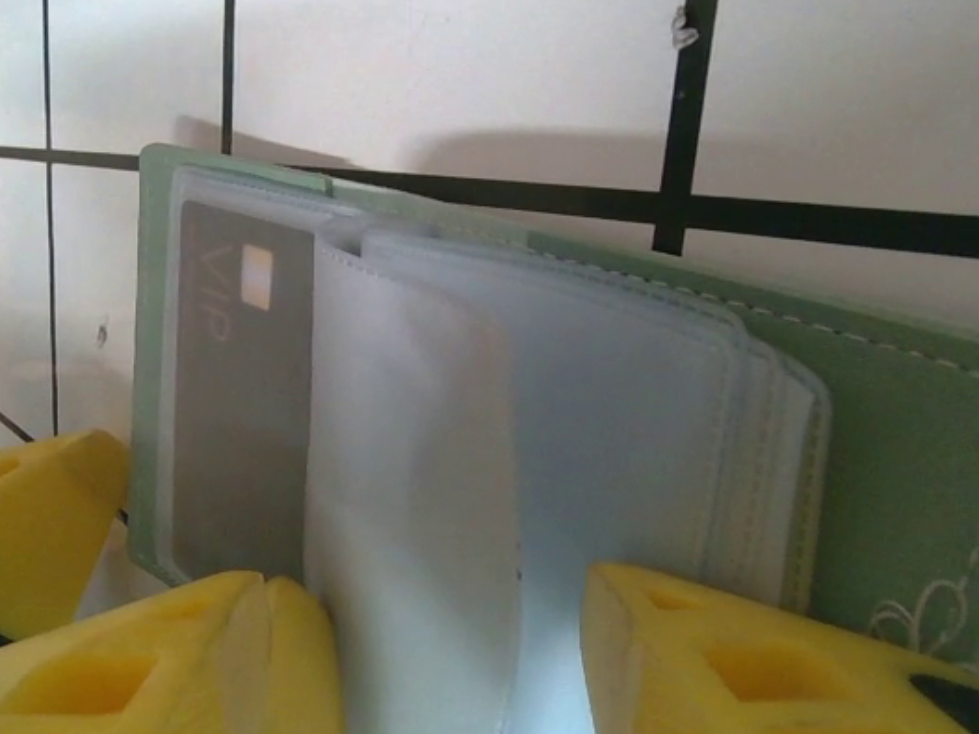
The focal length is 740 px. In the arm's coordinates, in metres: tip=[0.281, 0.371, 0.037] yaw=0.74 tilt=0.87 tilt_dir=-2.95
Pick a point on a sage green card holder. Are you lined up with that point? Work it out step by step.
Sage green card holder: pixel (909, 554)
Where the gripper would land if lowered vertically: (478, 581)
Error right in the picture ~ 0.048 m
Error up in the picture ~ 0.013 m
Picture right, in the arm's axes = (cos(yaw), sin(yaw)) = (cos(0.74), sin(0.74)) = (0.738, 0.674)
Picture up, in the arm's axes = (-sin(yaw), cos(yaw)) = (-0.674, 0.738)
Move = error right * picture right + error up * picture up = 0.048 * (0.738, 0.674) + 0.013 * (-0.674, 0.738) = (0.027, 0.042) m
New position = tip + move = (0.281, 0.371) + (0.027, 0.042) = (0.308, 0.413) m
Distance to move = sqrt(0.027**2 + 0.042**2) = 0.050 m
Lined up (within 0.02 m)? 0.050 >= 0.02, so no
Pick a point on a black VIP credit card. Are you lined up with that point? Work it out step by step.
Black VIP credit card: pixel (244, 331)
Where the gripper would land if lowered vertically: (478, 581)
Error right in the picture ~ -0.055 m
Error up in the picture ~ 0.033 m
Picture right, in the arm's axes = (cos(yaw), sin(yaw)) = (cos(0.74), sin(0.74)) = (0.738, 0.674)
Picture up, in the arm's axes = (-sin(yaw), cos(yaw)) = (-0.674, 0.738)
Move = error right * picture right + error up * picture up = -0.055 * (0.738, 0.674) + 0.033 * (-0.674, 0.738) = (-0.063, -0.013) m
New position = tip + move = (0.281, 0.371) + (-0.063, -0.013) = (0.218, 0.358) m
Distance to move = sqrt((-0.063)**2 + (-0.013)**2) = 0.064 m
Lined up (within 0.02 m)? 0.064 >= 0.02, so no
